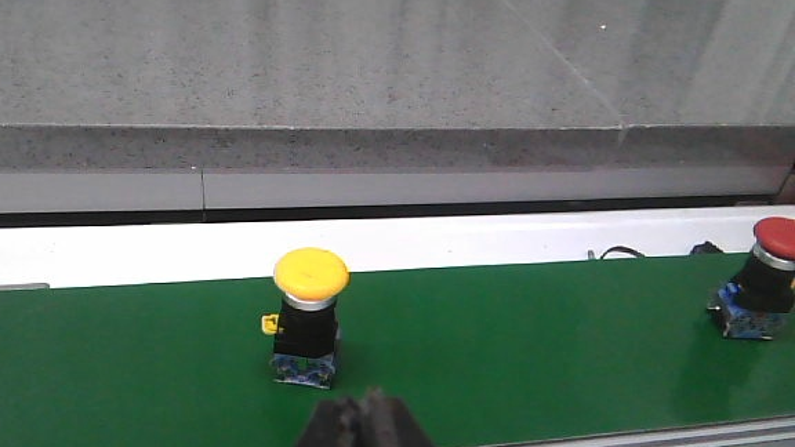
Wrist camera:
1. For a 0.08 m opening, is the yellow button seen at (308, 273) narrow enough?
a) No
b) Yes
b)
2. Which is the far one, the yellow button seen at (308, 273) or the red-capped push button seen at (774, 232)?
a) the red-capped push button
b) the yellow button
a)
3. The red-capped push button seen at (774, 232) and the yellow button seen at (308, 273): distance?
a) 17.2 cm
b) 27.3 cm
b)
